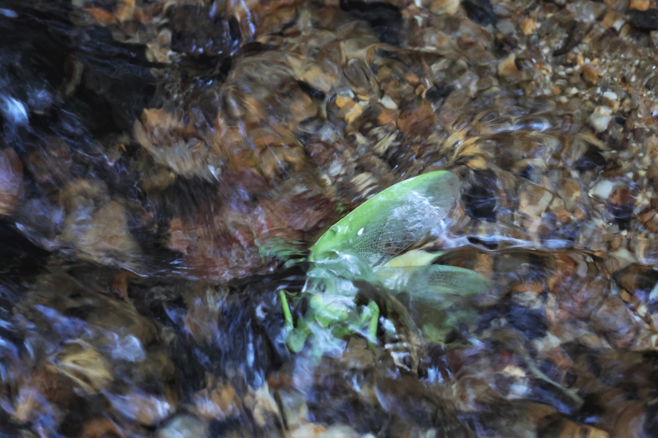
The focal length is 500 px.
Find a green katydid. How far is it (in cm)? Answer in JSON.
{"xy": [387, 248], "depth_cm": 16.4}
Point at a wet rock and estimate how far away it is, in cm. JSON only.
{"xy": [481, 196], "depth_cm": 17.7}
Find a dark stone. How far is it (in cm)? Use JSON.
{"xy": [202, 32], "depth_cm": 16.1}
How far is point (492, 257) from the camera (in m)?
0.171
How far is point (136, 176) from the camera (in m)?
0.157
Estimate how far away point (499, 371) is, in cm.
15.3
